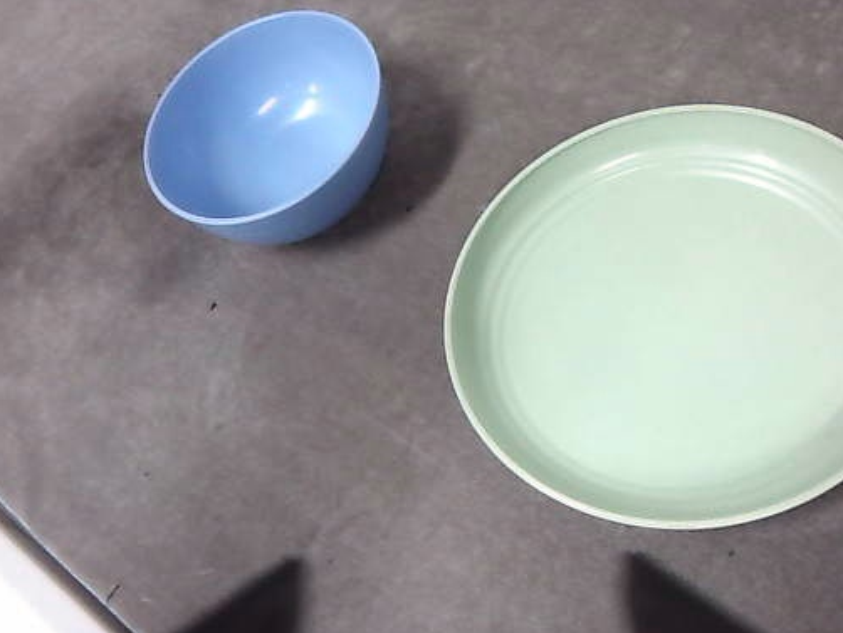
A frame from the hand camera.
Query: To aim straight at the blue bowl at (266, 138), how far up or down in the gripper's frame should the gripper travel? (Unit: cm) Answer in a sentence.
Result: On the wrist cam picture, the blue bowl is away from where the fingers aim, vertically, by 5.2cm up.
Query: I need the distance between the fingertips and the green plate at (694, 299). (Unit: cm) Answer in a sentence.
Result: The gap from the gripper tips to the green plate is around 25.5cm.
Query: Do we move right or left to line up with the blue bowl? Answer in a sentence.
Result: In this image, the blue bowl sits on the gripper's left.
Query: The blue bowl: still ahead of the fingertips after they advance 88cm in the direction they face? Yes or no?
Result: no
